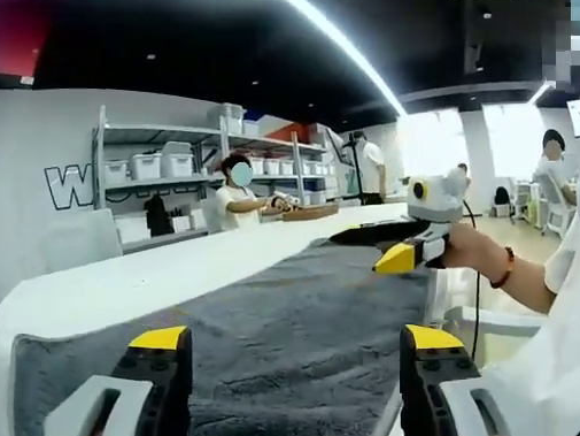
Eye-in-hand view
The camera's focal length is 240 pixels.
<question>how far the white table at pixel [129, 287] from the dark grey towel at pixel [301, 292]
I need it in centimetres. No need to be exact. Just the number.</question>
<answer>40</answer>
<question>Which one's nearer, the dark grey towel at pixel [301, 292] or the spot at [254, 52]?</question>
<answer>dark grey towel at pixel [301, 292]</answer>
<question>Tell me how far it is between the person at pixel [234, 193] and the spot at [401, 51]. I need it in centimetres. No need to be exact. Just the number.</question>
<answer>312</answer>
<question>farther from camera: the white table at pixel [129, 287] than the spot at [309, 51]?</question>
<answer>no</answer>
<question>If I'm looking through this camera, how far away is the person at pixel [234, 193]? I need it in centimetres. No need to be exact. Just the number.</question>
<answer>189</answer>
